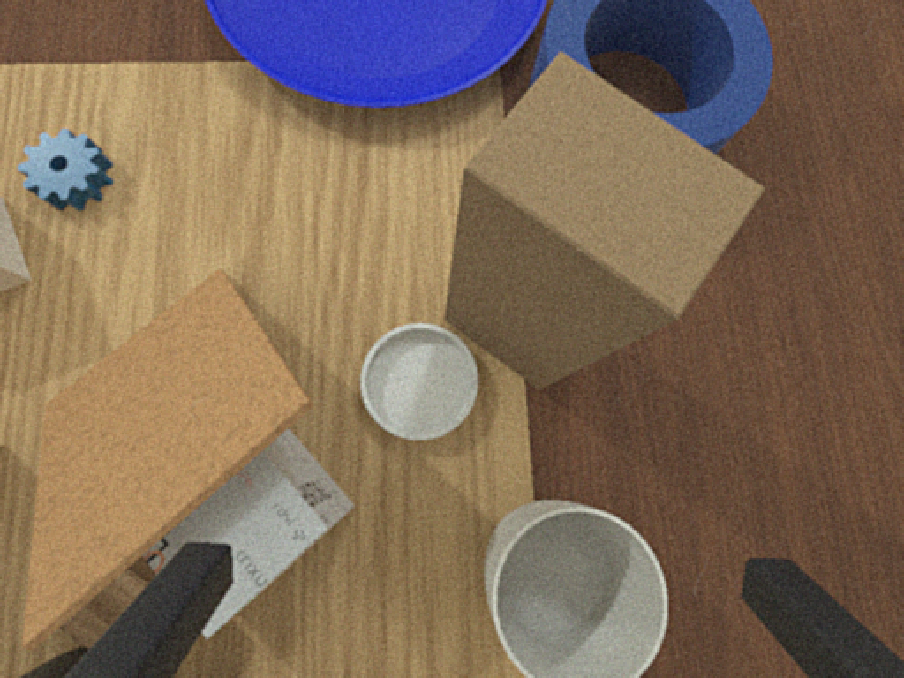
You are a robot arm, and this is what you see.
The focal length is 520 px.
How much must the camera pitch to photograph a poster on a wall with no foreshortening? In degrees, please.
78
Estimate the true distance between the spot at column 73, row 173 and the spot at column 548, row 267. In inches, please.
10
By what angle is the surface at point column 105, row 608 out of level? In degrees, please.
0
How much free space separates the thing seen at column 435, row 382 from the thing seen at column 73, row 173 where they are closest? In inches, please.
7
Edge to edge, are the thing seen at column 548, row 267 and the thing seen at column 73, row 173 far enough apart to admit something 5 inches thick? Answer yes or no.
Yes.
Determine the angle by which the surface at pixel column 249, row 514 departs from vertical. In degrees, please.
90
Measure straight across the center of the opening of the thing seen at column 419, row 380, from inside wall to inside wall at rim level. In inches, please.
2
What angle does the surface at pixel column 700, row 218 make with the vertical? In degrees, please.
90
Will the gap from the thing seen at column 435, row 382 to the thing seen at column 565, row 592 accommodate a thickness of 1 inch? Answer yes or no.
Yes.
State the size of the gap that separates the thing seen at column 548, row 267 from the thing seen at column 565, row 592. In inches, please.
2
